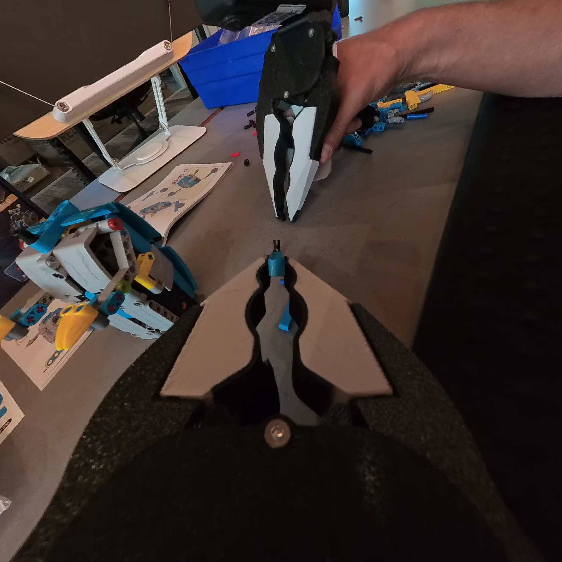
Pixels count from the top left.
I need to know: is the open booklet seen at [182, 194] nearer the camera than the grey table seen at [365, 243] is?
Answer:
Nope
I need to know: is the teal beam seen at [276, 267] nearer the camera than the white lamp stand seen at [152, 142] is?
Answer:
Yep
I need to know: is the blue bin seen at [231, 70] nearer the camera than the spot at [316, 154] is?
Answer:
Nope
I need to know: is the spot at [246, 205] nearer the camera than the spot at [260, 57] is?
Answer:
Yep
I need to know: is the spot at [405, 75] nearer the camera than the spot at [36, 90] is?
Answer:
Yep
I need to know: is the spot at [516, 243] nearer the camera than the spot at [350, 189] is?
Answer:
Yep
Between the teal beam seen at [276, 267] and the blue bin seen at [231, 70], what's the distance?
Answer:
That's roughly 557 mm.
